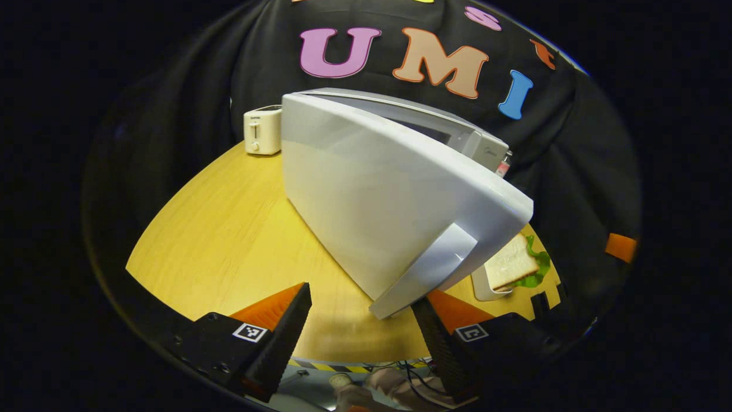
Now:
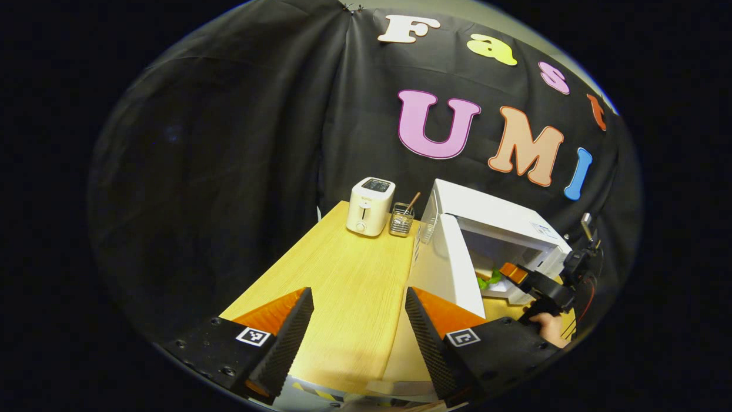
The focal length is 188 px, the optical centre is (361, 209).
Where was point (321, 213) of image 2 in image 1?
hidden
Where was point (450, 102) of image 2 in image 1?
[349, 30]
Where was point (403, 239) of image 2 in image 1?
hidden
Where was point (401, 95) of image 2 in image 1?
[303, 34]
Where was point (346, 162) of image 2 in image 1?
[253, 99]
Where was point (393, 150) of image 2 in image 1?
[297, 80]
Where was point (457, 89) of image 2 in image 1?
[358, 21]
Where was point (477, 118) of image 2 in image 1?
[377, 39]
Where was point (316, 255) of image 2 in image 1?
[213, 179]
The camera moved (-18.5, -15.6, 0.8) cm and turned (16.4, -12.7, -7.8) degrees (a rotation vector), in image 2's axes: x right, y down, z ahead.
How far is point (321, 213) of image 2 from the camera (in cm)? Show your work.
Same point in image 1: hidden, so can't triangulate
Estimated depth ~ 92.7 cm
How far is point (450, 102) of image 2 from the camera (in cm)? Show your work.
Same point in image 1: (349, 30)
Lens distortion: too large to triangulate
Estimated depth ~ 56.0 cm
